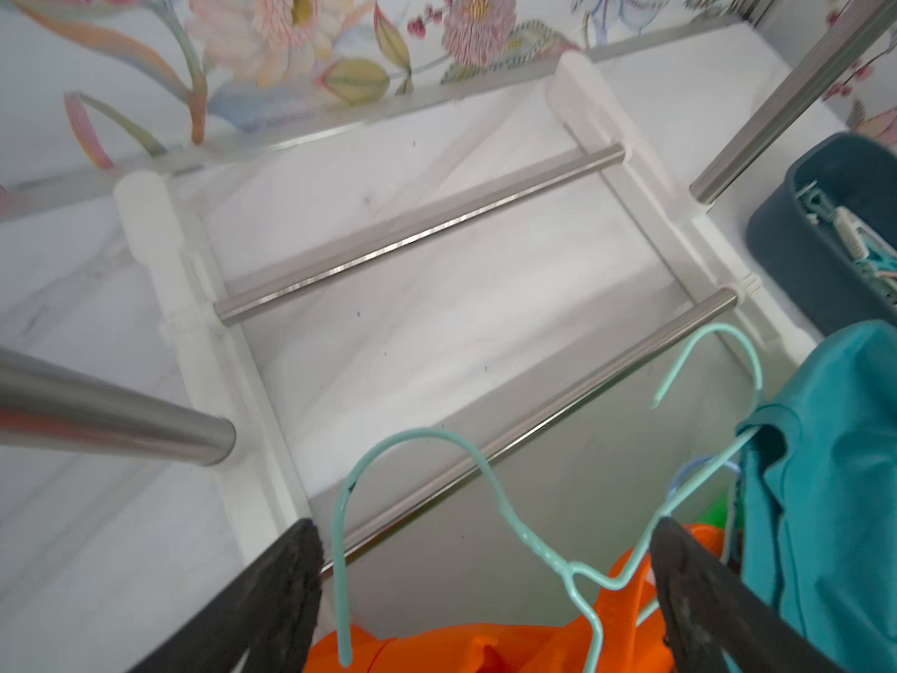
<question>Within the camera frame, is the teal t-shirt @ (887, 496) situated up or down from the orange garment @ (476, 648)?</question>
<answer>up</answer>
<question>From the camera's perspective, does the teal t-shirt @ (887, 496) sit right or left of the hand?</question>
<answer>right</answer>
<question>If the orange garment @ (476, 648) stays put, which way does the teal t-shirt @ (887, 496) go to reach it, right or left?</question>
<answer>left</answer>
